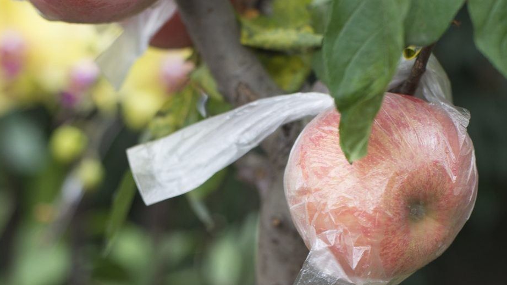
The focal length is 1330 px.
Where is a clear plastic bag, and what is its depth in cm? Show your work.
Location: (340, 193)
Edge pixels: (127, 154), (474, 196)
Apparent size = √((474 − 127)² + (196 − 154)²) = 350 px
True size ≈ 15.4 cm
Depth = focal length × true size / apparent size = 1330 × 15.4 / 350 = 58.5 cm
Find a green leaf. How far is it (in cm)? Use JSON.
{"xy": [364, 33], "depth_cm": 52.1}
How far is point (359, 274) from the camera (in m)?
0.582
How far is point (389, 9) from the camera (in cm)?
51.7
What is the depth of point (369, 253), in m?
0.575
